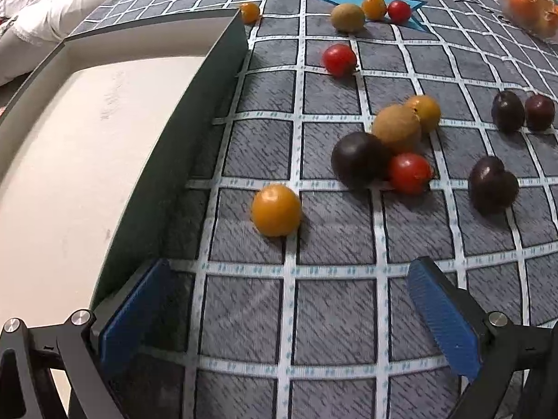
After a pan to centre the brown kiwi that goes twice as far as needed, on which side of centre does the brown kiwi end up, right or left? left
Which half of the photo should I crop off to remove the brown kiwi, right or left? right
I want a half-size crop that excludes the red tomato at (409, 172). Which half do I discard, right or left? right
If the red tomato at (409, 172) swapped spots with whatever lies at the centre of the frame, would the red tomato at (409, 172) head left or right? left
